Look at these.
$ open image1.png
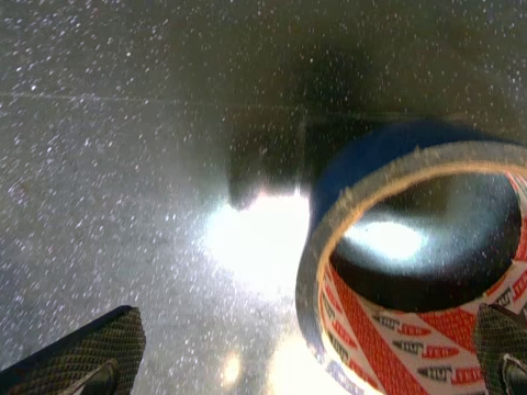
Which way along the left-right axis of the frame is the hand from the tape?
left
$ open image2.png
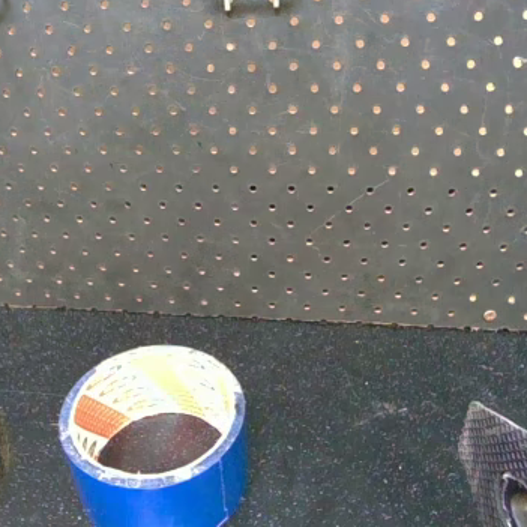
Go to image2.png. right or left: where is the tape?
left
